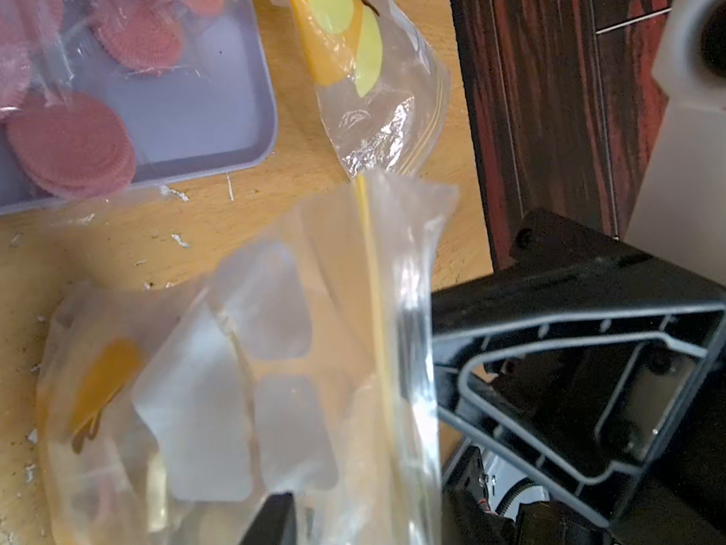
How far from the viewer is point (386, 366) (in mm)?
91

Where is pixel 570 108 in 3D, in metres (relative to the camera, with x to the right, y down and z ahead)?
(0.253, -0.187, 0.556)

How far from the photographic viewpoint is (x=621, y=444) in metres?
0.121

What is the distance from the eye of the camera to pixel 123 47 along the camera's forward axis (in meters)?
0.207

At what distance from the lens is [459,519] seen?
8.6cm

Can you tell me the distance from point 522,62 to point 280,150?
15.81 inches

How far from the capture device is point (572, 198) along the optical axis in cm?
59.0

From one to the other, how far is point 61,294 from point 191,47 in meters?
0.131

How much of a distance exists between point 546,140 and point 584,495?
0.536 m

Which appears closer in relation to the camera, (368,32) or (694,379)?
(694,379)

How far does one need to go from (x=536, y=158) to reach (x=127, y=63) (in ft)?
1.681

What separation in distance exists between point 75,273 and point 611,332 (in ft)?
0.684

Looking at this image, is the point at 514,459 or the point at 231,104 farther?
the point at 231,104

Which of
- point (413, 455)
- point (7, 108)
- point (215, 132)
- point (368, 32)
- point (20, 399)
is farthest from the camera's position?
point (368, 32)

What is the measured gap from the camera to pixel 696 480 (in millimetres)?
117

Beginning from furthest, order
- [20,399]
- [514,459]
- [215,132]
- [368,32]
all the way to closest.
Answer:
[368,32] > [215,132] > [20,399] > [514,459]

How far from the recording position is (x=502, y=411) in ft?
0.356

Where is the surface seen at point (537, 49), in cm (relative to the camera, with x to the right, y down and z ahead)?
(21.3, -25.4, 55.2)

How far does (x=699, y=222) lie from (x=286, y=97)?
253 mm

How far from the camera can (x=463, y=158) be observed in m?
0.559

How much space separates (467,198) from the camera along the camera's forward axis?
22.27 inches

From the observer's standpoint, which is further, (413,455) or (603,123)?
(603,123)

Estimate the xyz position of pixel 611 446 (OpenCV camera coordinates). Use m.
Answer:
(0.064, 0.042, 0.122)
